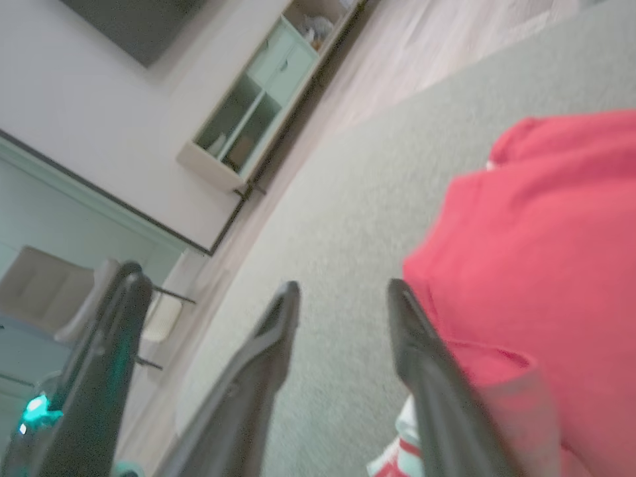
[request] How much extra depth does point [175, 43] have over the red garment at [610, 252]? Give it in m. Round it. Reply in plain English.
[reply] Along the optical axis, point [175, 43] lies beyond the red garment at [610, 252] by 2.0 m.
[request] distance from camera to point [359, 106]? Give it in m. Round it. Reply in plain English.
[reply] The distance between the lens and point [359, 106] is 1.6 m.
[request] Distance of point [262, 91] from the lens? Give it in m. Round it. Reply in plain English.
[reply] Measured from the camera, point [262, 91] is 2.0 m away.
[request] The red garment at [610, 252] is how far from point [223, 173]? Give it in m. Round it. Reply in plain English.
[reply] The red garment at [610, 252] lies at a distance from point [223, 173] of about 2.1 m.
